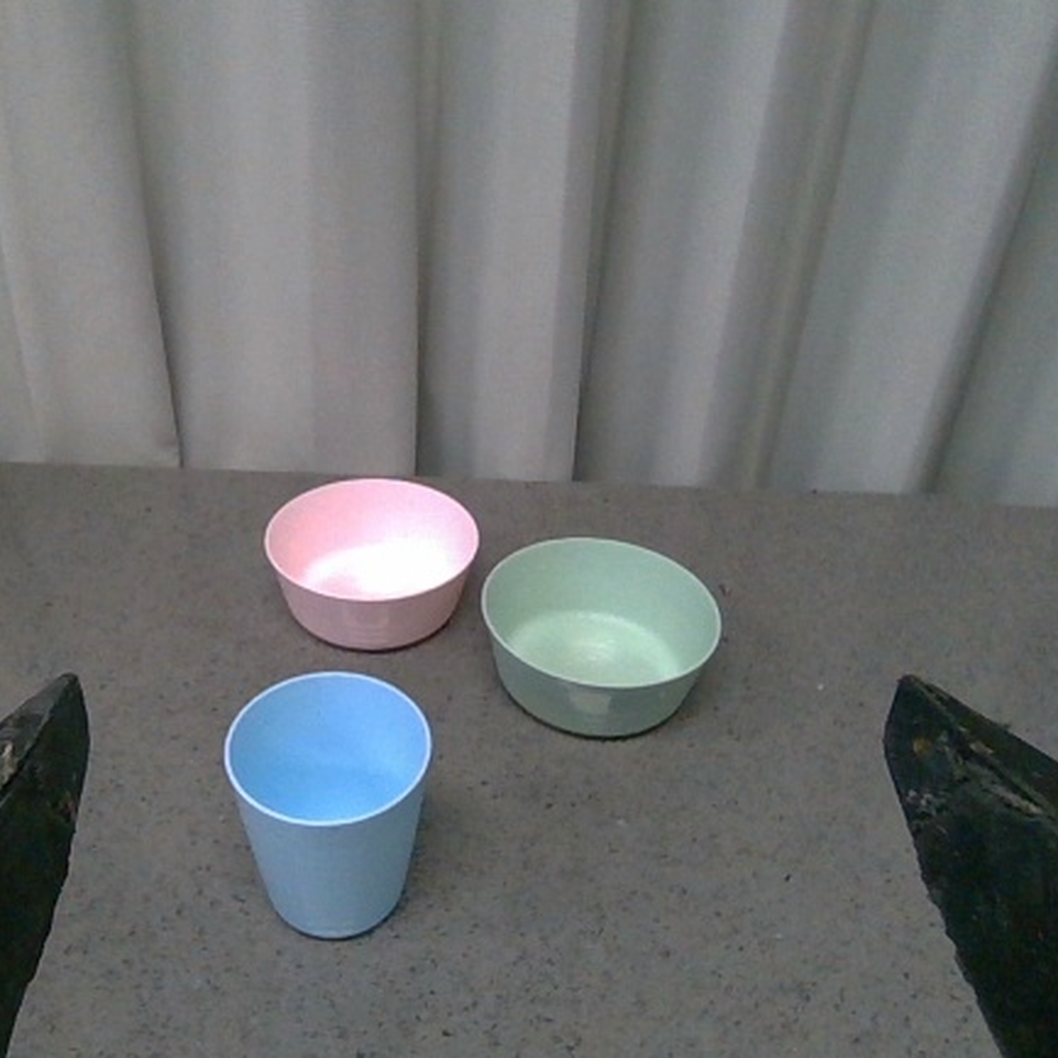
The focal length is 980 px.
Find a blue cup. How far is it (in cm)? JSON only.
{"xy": [328, 751], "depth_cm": 41.3}
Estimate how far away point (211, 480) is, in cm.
69.8
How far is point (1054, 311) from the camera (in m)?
0.64
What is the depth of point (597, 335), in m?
0.68
